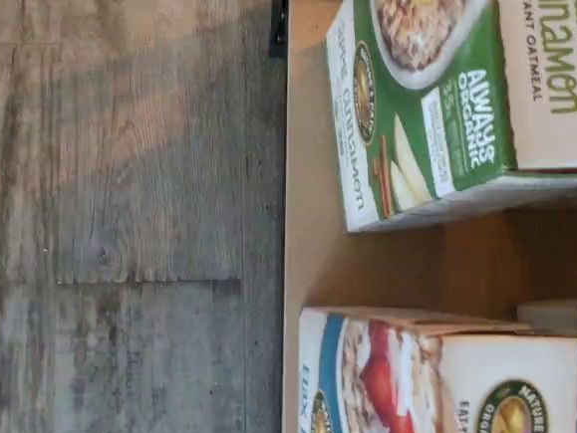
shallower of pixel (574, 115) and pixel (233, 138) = Pixel (574, 115).
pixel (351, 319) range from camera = 24.5 centimetres.
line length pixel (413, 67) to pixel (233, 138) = 24.2 centimetres.
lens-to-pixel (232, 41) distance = 46.8 centimetres.
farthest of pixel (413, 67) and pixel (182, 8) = Pixel (182, 8).
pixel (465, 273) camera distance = 37.7 centimetres.
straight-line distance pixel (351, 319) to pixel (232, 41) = 29.2 centimetres.
